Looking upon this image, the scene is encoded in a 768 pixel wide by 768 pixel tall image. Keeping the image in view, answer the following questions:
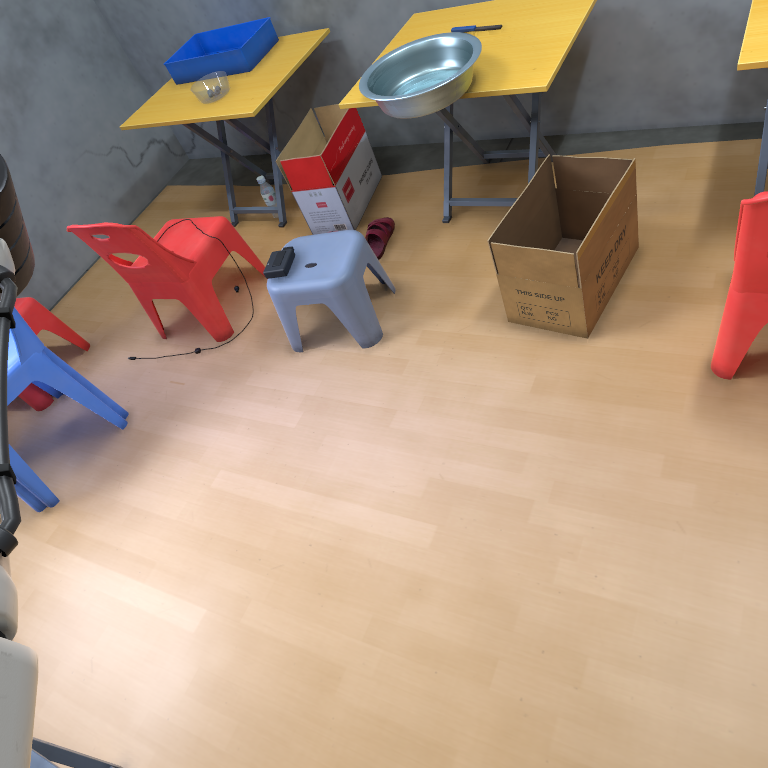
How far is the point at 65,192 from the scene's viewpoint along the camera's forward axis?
9.585 ft

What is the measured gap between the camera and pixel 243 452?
1.953 m

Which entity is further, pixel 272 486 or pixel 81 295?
pixel 81 295

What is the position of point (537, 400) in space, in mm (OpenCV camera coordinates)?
(415, 45, 1727)

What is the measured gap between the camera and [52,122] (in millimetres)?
2829

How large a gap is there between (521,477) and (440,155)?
5.356 ft

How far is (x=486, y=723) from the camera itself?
4.153 ft

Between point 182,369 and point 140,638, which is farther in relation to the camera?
point 182,369

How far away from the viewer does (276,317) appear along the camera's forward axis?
7.666 ft

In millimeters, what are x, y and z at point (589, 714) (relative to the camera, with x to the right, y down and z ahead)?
(393, 632, 1219)

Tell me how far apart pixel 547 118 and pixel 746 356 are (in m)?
1.325

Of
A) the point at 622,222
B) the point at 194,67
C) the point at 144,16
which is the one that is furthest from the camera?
the point at 144,16

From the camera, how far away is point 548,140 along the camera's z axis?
8.231ft

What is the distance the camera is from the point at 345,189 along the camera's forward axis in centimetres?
244.9

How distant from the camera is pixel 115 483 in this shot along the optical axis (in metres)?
2.047

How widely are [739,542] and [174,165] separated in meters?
3.187

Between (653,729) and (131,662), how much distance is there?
1.216 meters

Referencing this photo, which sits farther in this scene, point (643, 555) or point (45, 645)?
point (45, 645)

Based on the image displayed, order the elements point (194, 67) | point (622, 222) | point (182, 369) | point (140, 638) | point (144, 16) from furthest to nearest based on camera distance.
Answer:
point (144, 16), point (194, 67), point (182, 369), point (622, 222), point (140, 638)

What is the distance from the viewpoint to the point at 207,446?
2020 millimetres

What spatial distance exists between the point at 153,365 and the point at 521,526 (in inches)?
60.41

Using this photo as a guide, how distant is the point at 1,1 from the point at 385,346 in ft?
7.150

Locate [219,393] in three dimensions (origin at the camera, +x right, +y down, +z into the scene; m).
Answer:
(-0.559, 0.032, 2.166)
